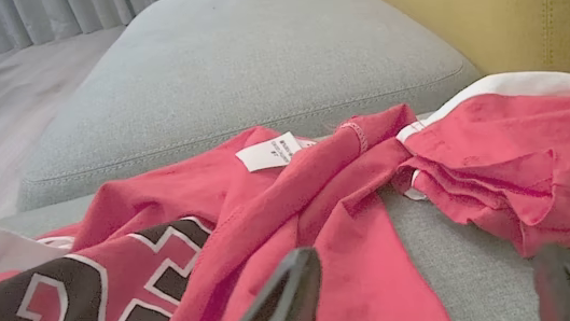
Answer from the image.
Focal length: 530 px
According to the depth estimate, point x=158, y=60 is 820mm from the camera.
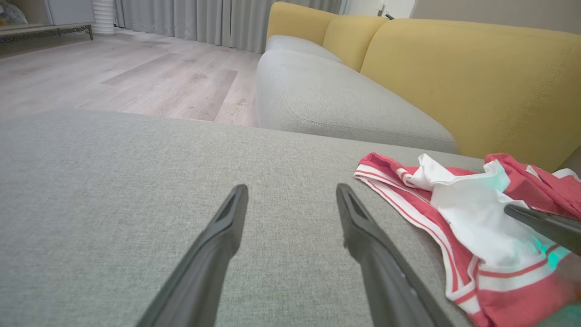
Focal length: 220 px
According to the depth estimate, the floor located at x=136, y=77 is 1453mm from the camera.
